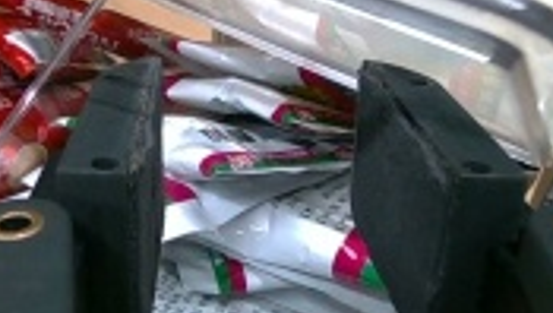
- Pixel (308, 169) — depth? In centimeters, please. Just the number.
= 16.4
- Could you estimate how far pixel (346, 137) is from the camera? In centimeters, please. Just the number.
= 17.5
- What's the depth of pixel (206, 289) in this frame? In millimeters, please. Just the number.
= 169
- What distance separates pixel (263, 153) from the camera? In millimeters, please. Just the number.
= 168
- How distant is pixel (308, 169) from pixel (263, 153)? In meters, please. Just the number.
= 0.012
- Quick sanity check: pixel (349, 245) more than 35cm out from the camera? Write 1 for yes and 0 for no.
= 0
